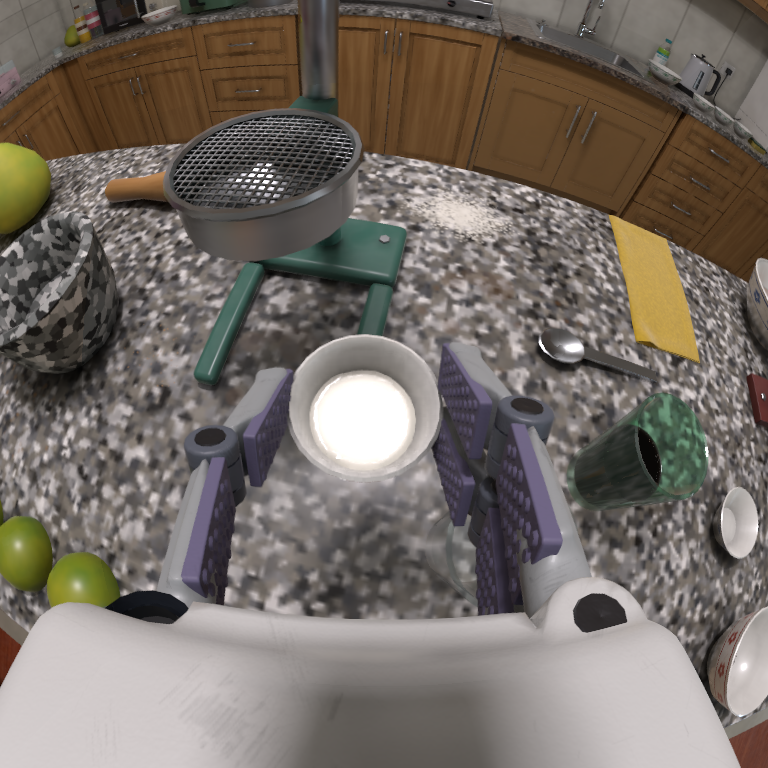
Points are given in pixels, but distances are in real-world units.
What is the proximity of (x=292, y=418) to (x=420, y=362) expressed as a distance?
2.07 inches

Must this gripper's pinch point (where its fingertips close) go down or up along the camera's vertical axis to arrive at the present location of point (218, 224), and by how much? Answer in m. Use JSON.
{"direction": "up", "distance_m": 0.084}

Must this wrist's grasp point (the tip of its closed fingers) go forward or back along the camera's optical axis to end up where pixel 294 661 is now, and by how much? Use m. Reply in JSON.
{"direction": "back", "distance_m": 0.099}

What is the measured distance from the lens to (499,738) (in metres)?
0.023

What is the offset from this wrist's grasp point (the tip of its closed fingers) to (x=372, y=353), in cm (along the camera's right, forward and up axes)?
(0.2, 2.6, 2.3)

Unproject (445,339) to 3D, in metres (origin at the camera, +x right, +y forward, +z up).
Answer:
(0.055, 0.341, 0.040)

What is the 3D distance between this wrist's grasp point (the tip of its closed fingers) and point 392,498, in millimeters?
169

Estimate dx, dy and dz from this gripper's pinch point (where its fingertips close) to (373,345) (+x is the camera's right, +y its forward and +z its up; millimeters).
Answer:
(3, 22, 26)

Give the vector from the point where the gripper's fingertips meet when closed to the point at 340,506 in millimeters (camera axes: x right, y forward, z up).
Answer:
(-26, 146, -81)

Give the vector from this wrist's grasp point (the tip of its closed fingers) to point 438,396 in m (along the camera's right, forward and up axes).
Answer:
(0.027, 0.012, 0.006)

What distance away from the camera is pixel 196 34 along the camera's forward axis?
1.037 m

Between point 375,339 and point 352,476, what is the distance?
0.178 ft

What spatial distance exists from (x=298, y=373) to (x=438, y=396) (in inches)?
2.08

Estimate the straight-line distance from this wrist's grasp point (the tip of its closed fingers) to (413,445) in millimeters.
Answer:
28

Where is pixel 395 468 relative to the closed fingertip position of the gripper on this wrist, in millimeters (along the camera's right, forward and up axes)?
(11, 0, -18)

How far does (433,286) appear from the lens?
1.201ft

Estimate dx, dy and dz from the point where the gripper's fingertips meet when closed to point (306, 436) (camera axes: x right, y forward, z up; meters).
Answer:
(-0.022, 0.010, -0.009)

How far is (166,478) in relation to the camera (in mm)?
272

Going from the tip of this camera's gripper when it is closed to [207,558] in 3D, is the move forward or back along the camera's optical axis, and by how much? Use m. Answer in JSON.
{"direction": "back", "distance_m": 0.068}

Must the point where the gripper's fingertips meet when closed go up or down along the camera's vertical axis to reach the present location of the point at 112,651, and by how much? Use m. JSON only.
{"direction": "down", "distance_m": 0.017}
